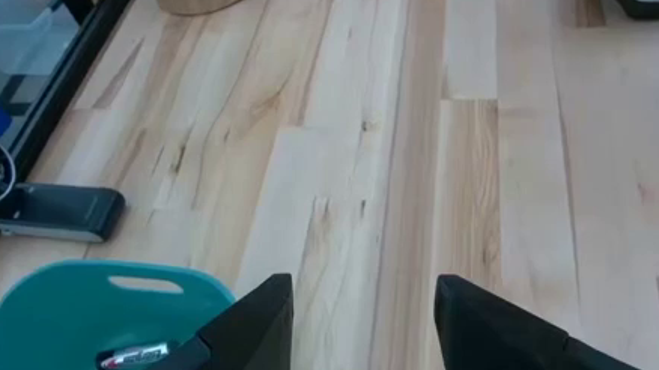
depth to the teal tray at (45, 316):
279 mm.
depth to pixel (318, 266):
329 mm.
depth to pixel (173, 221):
374 mm.
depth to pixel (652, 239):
300 mm.
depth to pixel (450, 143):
371 mm.
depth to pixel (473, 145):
366 mm.
